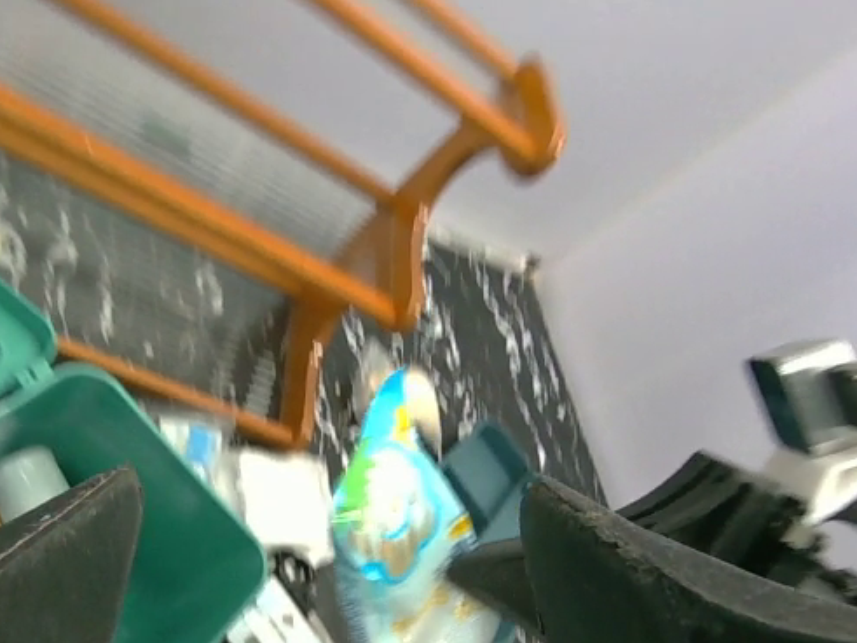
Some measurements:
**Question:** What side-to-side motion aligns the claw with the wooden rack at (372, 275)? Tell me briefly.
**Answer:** Roughly 27 millimetres to the right.

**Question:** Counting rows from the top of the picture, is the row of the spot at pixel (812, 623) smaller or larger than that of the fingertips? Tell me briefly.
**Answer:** The row number is larger for the spot at pixel (812, 623).

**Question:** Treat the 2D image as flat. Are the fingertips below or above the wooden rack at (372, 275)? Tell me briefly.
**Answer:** The fingertips appear below the wooden rack at (372, 275) in the 2D image.

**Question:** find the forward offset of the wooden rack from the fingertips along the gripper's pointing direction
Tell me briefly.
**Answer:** 319 millimetres more.

